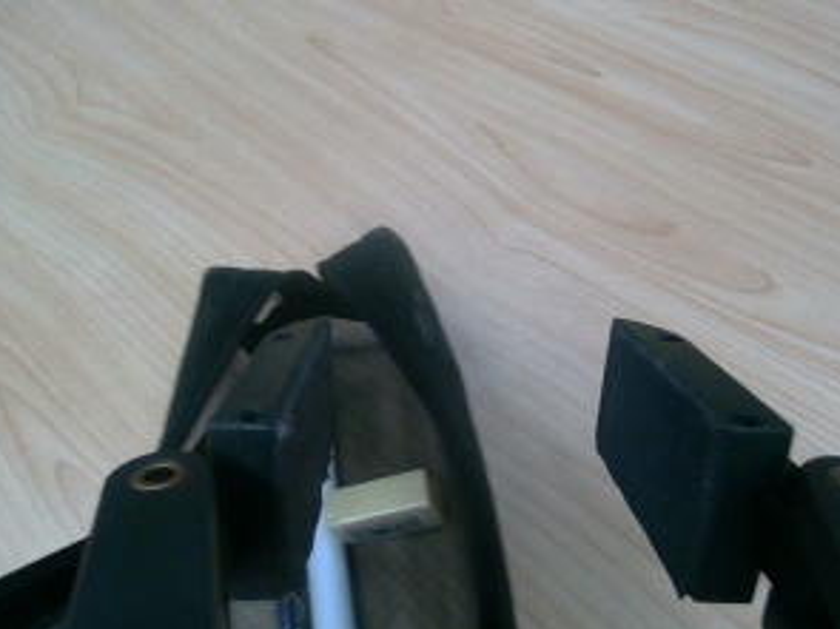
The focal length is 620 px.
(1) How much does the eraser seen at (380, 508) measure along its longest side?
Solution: 33 mm or so.
